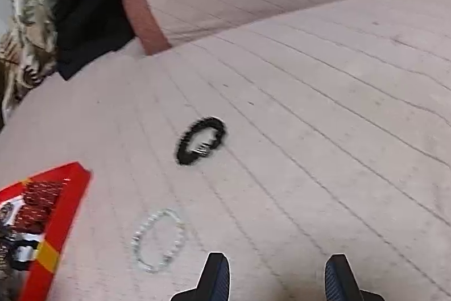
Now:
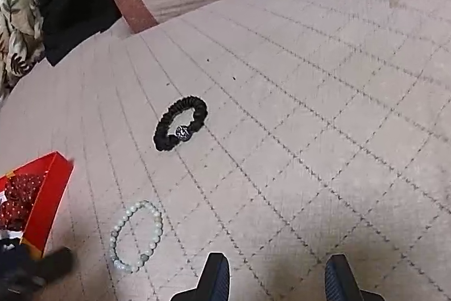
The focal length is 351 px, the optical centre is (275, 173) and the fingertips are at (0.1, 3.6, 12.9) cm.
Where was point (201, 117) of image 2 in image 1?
[219, 136]
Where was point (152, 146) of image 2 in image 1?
[173, 160]
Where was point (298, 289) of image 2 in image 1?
[305, 289]
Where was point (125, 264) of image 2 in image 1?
[149, 266]
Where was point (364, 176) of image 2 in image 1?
[368, 190]
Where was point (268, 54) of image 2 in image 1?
[281, 83]
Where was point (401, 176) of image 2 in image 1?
[399, 189]
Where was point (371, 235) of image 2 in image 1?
[373, 238]
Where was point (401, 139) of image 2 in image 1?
[400, 159]
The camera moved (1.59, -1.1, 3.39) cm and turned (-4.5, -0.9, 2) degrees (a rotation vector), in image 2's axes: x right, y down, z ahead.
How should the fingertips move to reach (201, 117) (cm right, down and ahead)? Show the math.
In image 1: (219, 136)
Lens distortion: too large to triangulate
Depth: about 30.4 cm
Right of the camera: about -6.6 cm
Down from the camera: about -4.9 cm
Offset = (right, down, depth) - fingertips = (-6.6, -4.9, 30.4) - (0.1, 3.6, 12.9) = (-6.7, -8.5, 17.5) cm
If I closed now, would that point be between the fingertips? no
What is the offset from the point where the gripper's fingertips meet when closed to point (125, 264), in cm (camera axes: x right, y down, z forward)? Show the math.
In image 1: (149, 266)
Lens distortion: too large to triangulate
Depth: about 24.4 cm
Right of the camera: about -11.4 cm
Down from the camera: about 7.0 cm
Offset = (right, down, depth) - fingertips = (-11.4, 7.0, 24.4) - (0.1, 3.6, 12.9) = (-11.5, 3.4, 11.5) cm
If I closed now, would that point be between the fingertips? no
